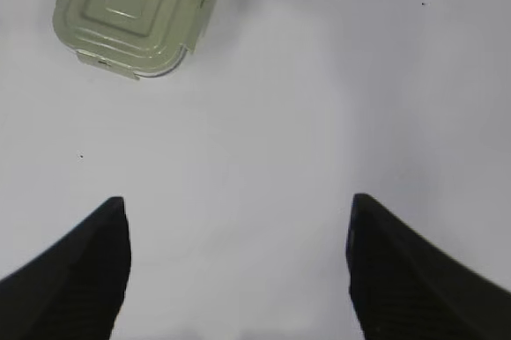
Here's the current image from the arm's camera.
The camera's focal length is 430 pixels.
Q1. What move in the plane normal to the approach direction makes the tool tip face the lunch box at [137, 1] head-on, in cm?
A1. left by 6.7 / up by 3.1

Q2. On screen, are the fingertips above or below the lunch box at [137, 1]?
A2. below

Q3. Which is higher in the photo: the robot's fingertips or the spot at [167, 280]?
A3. the robot's fingertips

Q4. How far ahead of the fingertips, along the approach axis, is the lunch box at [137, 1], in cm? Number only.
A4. 23.1

